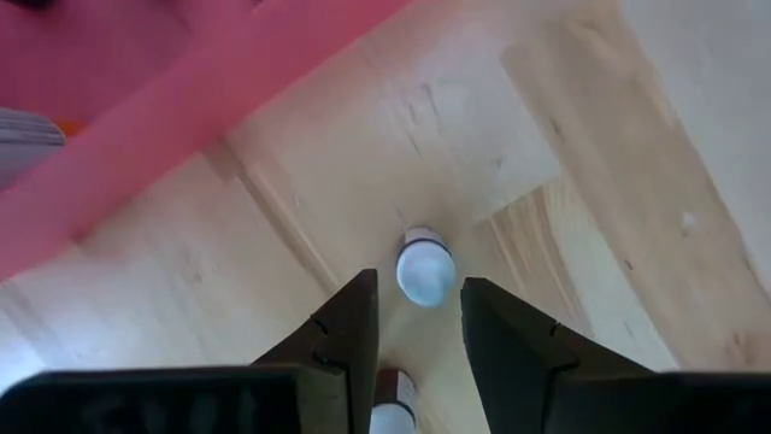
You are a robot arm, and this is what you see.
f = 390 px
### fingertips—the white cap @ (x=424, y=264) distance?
about 7 mm

